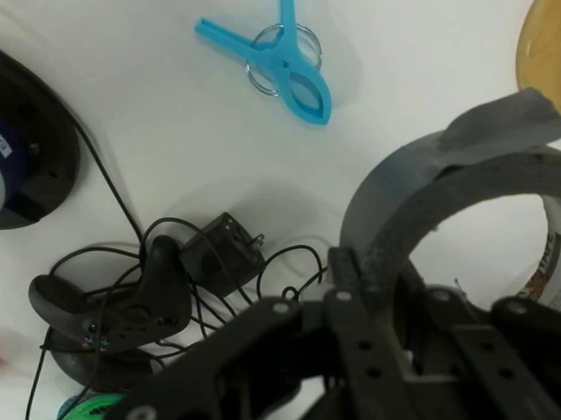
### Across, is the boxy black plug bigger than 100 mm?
Nope.

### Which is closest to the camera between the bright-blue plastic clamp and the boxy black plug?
Between the bright-blue plastic clamp and the boxy black plug, the one more in the foreground is the bright-blue plastic clamp.

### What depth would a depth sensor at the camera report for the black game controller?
Relative to the camera, the black game controller sits at a depth of 423 mm.

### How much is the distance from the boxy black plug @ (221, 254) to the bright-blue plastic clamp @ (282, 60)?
The 3D distance between the boxy black plug and the bright-blue plastic clamp comes to 168 mm.

